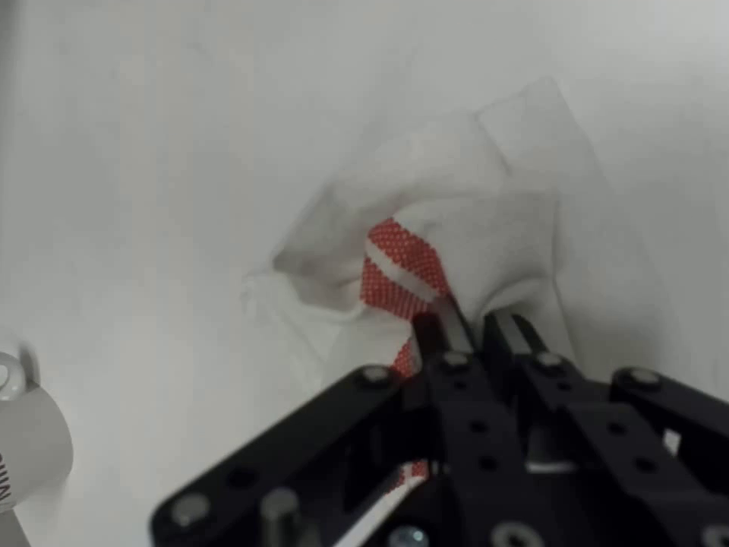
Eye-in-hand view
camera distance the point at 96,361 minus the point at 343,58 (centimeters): 13.9
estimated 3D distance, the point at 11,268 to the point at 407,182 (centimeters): 31.7
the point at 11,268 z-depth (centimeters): 38.8
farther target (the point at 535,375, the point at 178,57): point at 178,57
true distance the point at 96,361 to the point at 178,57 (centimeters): 20.4
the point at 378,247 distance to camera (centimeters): 19.2
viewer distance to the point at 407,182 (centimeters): 21.2
